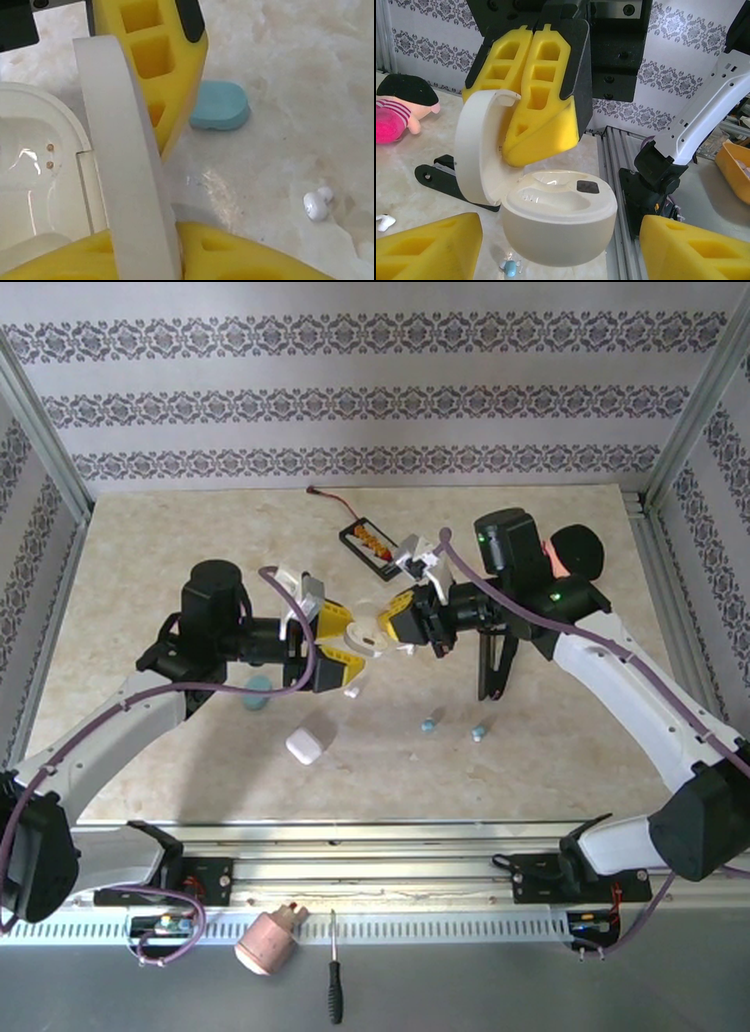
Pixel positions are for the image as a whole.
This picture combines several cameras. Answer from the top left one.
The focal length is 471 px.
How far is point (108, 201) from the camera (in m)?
0.07
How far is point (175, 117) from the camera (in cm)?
11.8
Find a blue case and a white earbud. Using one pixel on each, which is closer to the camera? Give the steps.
Blue case: at (218, 105), depth ~ 41.2 cm
White earbud: at (317, 200), depth ~ 35.1 cm
Comparison: 35.1 < 41.2
Closer: white earbud
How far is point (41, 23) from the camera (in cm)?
59.0
